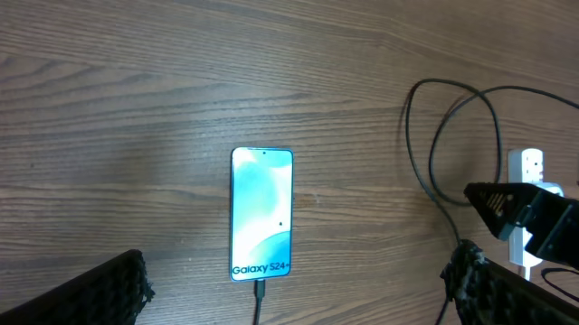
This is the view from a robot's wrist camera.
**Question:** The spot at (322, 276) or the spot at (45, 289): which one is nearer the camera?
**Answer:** The spot at (45, 289).

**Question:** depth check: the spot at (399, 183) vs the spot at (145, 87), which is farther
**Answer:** The spot at (399, 183).

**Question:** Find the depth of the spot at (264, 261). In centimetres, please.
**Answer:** Roughly 36 cm.

